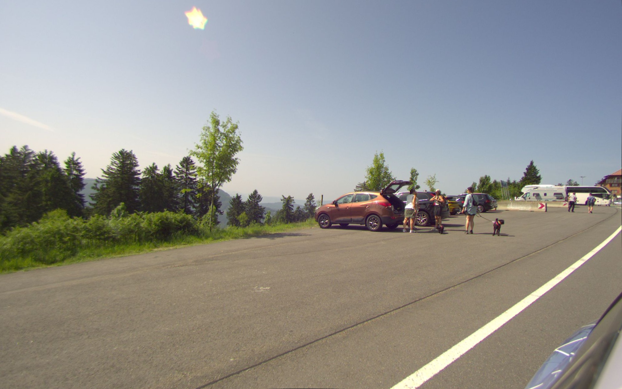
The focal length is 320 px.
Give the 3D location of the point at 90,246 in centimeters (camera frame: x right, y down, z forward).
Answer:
(-624, 153, 928)

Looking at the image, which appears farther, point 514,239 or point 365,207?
point 365,207

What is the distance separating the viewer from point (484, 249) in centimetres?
844

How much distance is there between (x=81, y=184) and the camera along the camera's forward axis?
242 ft

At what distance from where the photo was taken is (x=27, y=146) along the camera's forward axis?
6789cm

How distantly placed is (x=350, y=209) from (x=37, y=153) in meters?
88.1

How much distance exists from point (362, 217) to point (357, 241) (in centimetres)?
366

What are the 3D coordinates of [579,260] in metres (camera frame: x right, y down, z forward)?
(5.98, 1.47, 7.07)

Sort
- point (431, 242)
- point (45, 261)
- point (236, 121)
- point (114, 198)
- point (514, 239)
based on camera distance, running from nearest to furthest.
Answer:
point (45, 261) → point (431, 242) → point (514, 239) → point (236, 121) → point (114, 198)

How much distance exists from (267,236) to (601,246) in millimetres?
10241

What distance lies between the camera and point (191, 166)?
1223 cm

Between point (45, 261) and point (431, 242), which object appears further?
point (431, 242)

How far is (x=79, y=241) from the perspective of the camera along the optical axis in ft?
29.9

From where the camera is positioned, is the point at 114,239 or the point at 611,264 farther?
the point at 114,239

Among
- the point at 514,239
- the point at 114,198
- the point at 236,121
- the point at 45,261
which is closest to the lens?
the point at 45,261

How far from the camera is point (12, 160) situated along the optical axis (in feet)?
220

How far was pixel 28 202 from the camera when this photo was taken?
53.5m

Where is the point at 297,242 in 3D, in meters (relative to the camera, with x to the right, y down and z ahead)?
(-0.28, 1.56, 10.08)

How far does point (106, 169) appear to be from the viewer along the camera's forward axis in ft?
244

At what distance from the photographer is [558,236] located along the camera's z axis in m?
11.1

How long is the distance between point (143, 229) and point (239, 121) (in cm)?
533

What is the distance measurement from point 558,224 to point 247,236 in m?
14.8

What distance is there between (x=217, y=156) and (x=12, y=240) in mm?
6455
